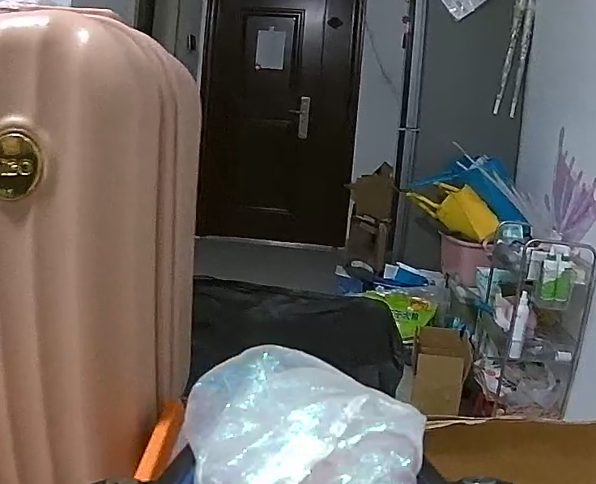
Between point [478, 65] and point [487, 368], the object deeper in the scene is point [478, 65].
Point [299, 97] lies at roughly 14.4 feet from the camera.
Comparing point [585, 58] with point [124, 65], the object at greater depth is point [585, 58].
